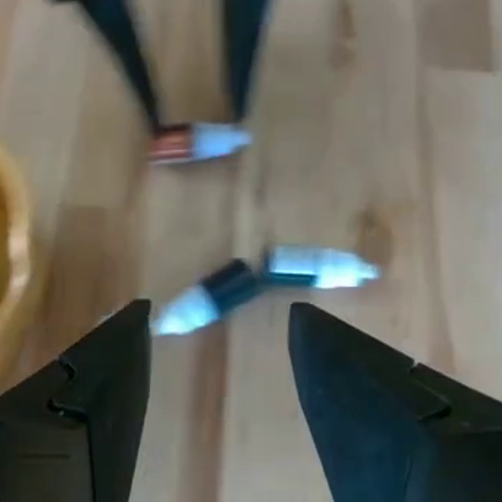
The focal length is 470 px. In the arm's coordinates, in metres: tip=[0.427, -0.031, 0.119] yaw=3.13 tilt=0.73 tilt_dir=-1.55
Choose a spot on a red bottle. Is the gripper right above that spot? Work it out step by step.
Red bottle: at (197, 143)
Where the gripper would land: (216, 375)
Gap right in the picture ≈ -0.007 m
Gap up in the picture ≈ 0.102 m
Picture right, in the arm's axes = (cos(yaw), sin(yaw)) = (cos(3.13), sin(3.13)) = (-1.000, 0.012)
Picture up, in the arm's axes = (-sin(yaw), cos(yaw)) = (-0.012, -1.000)
Move = gap right * picture right + gap up * picture up = -0.007 * (-1.000, 0.012) + 0.102 * (-0.012, -1.000) = (0.006, -0.102) m
Target = tip + move = (0.427, -0.031) + (0.006, -0.102) = (0.433, -0.133) m
Distance to move = sqrt(0.006^2 + (-0.102)^2) = 0.102 m
Lined up (within 0.02 m)? 0.102 >= 0.02, so no
